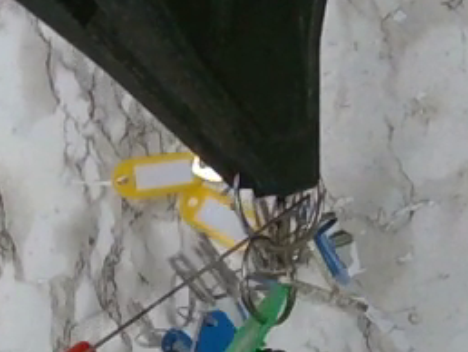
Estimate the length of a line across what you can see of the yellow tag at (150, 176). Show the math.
Actual size ≈ 4.2 cm
Edge pixels: (113, 182), (192, 170)
Apparent size = √((192 − 113)² + (182 − 170)²) = 80 px
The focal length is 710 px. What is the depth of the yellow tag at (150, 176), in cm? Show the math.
Depth = focal length × actual size / apparent size = 710 × 4.2 / 80 = 37.3 cm
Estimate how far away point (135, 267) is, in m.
0.378
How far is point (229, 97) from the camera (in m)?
0.121
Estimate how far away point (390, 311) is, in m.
0.355
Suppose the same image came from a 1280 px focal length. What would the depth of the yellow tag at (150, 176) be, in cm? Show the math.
Depth = focal length × actual size / apparent size = 1280 × 4.2 / 80 = 67.2 cm
